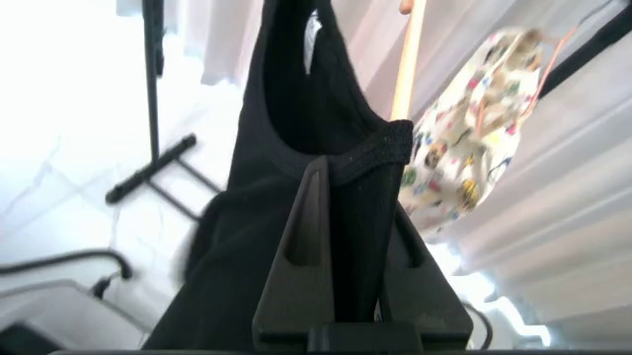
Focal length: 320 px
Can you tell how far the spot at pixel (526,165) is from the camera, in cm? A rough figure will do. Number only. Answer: 106
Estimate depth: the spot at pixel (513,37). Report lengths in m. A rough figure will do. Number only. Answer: 0.50
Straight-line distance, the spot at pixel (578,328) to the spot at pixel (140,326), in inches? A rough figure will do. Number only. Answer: 65
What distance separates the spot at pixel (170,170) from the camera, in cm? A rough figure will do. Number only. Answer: 123
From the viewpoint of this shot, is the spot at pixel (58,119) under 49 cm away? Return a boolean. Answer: false
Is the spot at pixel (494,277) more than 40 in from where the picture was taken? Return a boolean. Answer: true
